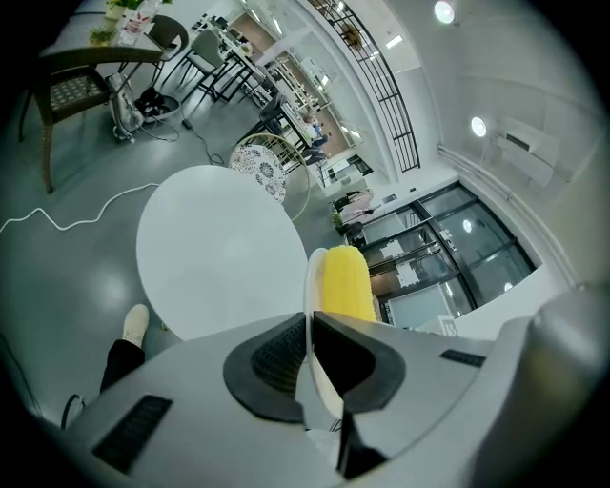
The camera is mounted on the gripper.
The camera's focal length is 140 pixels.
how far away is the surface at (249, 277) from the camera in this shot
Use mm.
317 millimeters

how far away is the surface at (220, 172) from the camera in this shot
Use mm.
338 millimeters

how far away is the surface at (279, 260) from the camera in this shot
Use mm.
440 millimeters

